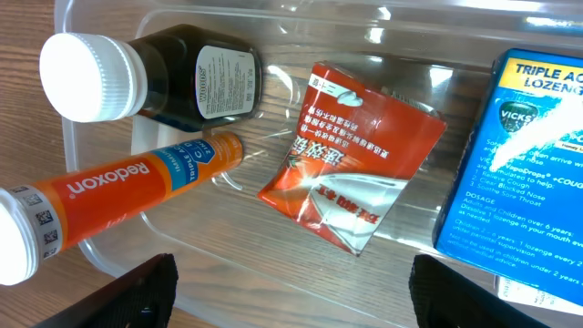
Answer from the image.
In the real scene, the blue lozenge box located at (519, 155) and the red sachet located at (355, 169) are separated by 6.8 centimetres, point to point.
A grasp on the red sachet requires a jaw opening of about 6.0 centimetres.
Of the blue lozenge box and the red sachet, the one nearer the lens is the blue lozenge box.
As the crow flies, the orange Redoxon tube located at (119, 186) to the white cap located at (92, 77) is 4.6 centimetres.
